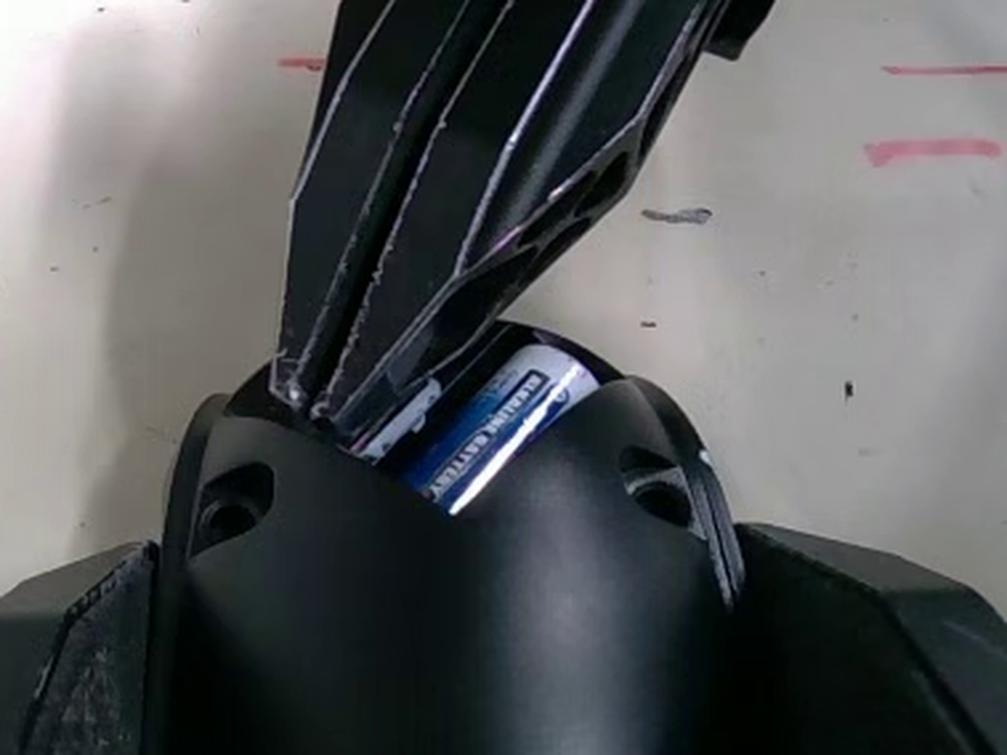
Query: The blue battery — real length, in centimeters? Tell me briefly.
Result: 1.9cm or so.
